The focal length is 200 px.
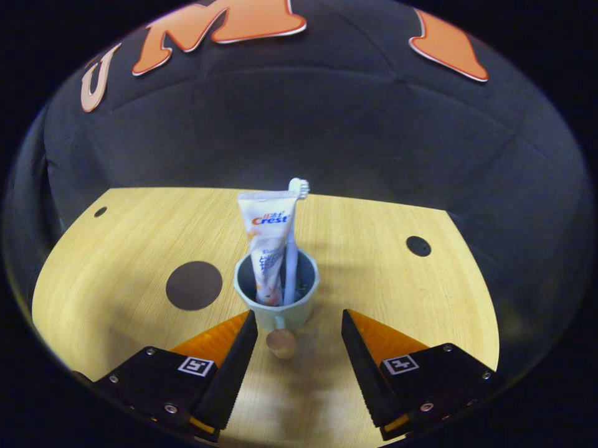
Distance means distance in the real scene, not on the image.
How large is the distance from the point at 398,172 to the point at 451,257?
210mm

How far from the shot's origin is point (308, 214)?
37.7 cm

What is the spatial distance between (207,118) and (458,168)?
0.485 metres

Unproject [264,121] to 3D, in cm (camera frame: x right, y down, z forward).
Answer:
(-5.6, -19.2, 28.4)

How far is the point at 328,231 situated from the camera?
1.125ft

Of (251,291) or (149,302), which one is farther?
(149,302)

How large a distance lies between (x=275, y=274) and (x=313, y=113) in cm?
26.7

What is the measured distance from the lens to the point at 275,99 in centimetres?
25.0

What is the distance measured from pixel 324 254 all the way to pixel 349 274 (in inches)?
2.09

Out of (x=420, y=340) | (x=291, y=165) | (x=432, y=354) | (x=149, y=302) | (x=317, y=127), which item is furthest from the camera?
(x=291, y=165)

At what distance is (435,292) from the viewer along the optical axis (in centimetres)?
23.6

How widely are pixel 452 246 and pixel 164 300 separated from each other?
0.514m

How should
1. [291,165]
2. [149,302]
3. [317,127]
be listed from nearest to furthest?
[149,302] → [317,127] → [291,165]

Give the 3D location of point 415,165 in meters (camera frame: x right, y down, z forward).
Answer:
(0.217, -0.124, 0.312)

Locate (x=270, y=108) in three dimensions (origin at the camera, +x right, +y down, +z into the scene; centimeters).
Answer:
(-4.4, -20.7, 26.4)

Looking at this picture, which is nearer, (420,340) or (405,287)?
(420,340)

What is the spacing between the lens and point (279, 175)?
0.379m

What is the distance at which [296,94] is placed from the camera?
0.786 feet

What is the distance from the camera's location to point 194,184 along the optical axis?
416 mm

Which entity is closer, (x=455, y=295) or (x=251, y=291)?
(x=251, y=291)

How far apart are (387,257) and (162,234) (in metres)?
0.409

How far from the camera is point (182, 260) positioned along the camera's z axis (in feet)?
0.917

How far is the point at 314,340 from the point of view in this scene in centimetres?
19.4
